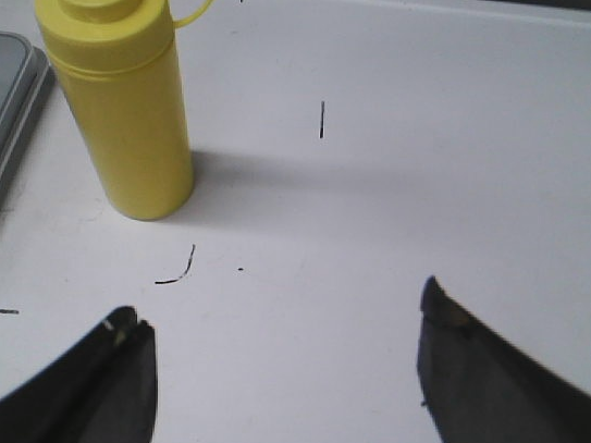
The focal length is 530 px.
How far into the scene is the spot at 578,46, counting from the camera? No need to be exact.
50cm

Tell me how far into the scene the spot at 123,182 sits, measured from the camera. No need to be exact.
33cm

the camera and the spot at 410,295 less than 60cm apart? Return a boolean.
true

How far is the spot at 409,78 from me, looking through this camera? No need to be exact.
46cm

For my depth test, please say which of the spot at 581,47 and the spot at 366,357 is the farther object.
the spot at 581,47

